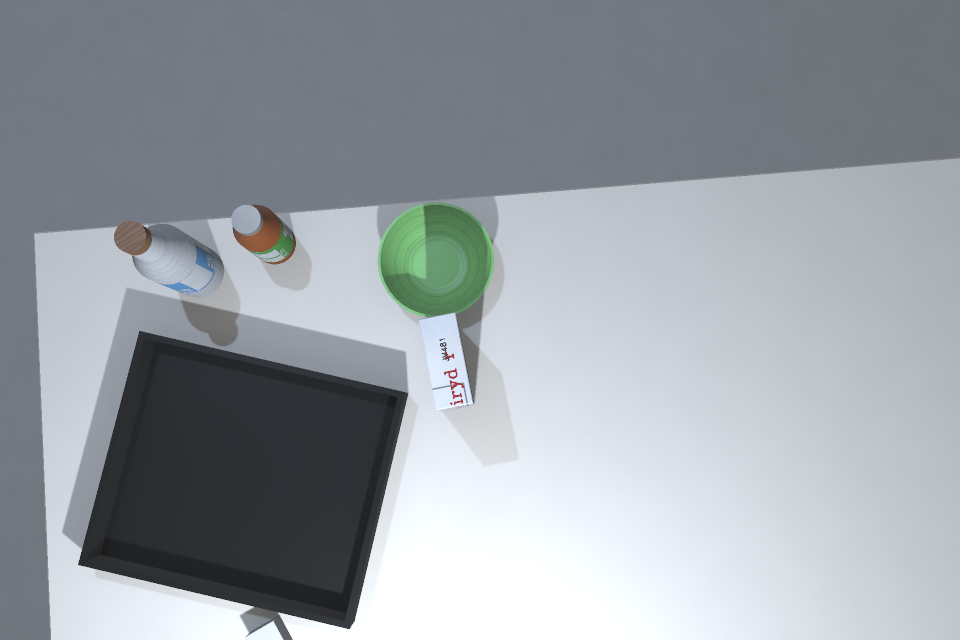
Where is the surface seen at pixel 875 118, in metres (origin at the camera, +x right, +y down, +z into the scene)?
(0.820, -0.418, 2.120)

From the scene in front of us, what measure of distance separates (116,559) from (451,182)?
1164mm

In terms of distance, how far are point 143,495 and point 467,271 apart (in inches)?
17.57

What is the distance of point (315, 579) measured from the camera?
1.148 metres

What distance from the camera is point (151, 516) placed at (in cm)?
115.5

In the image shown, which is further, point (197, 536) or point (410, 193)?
point (410, 193)

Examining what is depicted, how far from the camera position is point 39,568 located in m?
2.037

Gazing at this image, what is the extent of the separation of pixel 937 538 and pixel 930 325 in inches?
9.49

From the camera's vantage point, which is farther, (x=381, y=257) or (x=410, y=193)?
(x=410, y=193)

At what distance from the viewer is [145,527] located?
1153 millimetres

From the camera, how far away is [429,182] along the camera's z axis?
2.109 m

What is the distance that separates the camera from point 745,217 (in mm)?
1189

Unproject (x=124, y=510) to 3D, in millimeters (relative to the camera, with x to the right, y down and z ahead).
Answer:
(-402, 215, 1155)

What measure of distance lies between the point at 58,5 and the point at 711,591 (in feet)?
5.906

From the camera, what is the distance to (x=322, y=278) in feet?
3.881

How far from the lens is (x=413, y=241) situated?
3.871 ft
